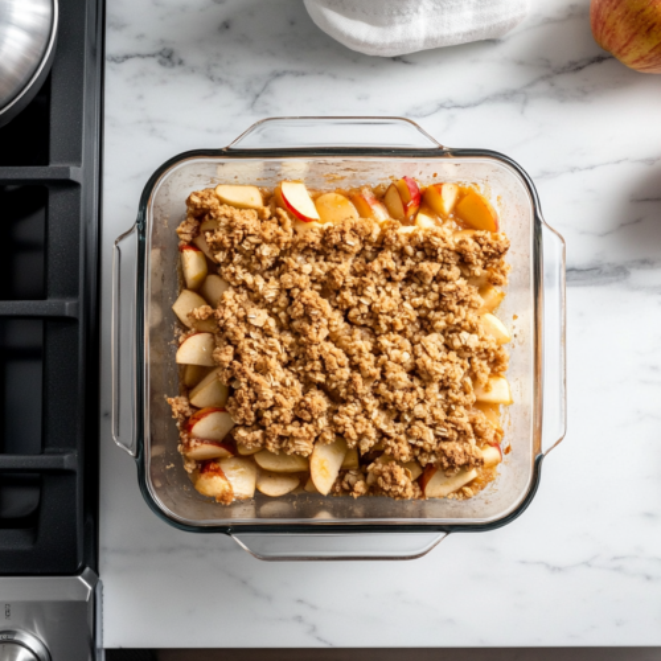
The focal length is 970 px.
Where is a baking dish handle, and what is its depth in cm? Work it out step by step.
Location: (553, 340)
Edges: (553, 229), (553, 446)
Apparent size = 446 − 229 = 217 px
Real size ≈ 13.2 cm
Distance from the camera = focal length × real size / apparent size = 970 × 13.2 / 217 = 59.0 cm
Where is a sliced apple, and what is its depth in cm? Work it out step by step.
Location: (327, 464)
Edges: (319, 492), (339, 436)
Apparent size = √((339 − 319)² + (492 − 436)²) = 59 px
Real size ≈ 3.3 cm
Distance from the camera = focal length × real size / apparent size = 970 × 3.3 / 59 = 54.3 cm
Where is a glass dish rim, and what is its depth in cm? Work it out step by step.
Location: (317, 522)
Edges: (302, 150), (373, 530)
Apparent size = √((373 − 302)² + (530 − 150)²) = 387 px
Real size ≈ 22.2 cm
Distance from the camera = focal length × real size / apparent size = 970 × 22.2 / 387 = 55.6 cm
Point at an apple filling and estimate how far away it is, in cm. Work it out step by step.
Location: (343, 341)
Edges: (179, 347), (509, 336)
Apparent size = √((509 − 179)² + (347 − 336)²) = 330 px
Real size ≈ 18.7 cm
Distance from the camera = focal length × real size / apparent size = 970 × 18.7 / 330 = 55.0 cm
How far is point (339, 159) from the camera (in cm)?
57.5
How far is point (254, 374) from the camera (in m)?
0.539
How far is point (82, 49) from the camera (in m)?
0.589
